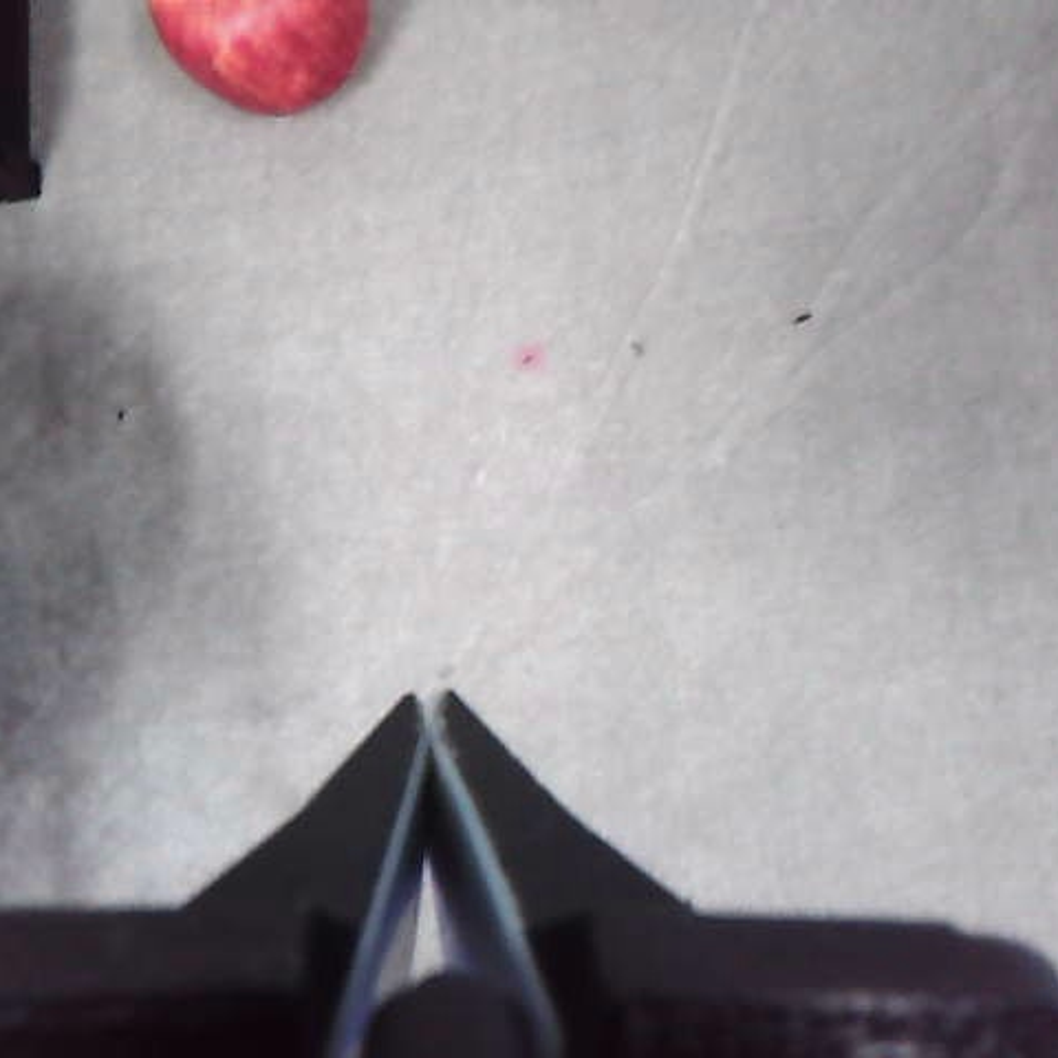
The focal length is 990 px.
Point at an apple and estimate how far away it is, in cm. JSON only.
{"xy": [272, 56], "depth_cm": 34.2}
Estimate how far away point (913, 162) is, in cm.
32.7
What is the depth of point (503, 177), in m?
0.36
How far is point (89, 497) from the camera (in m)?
0.39
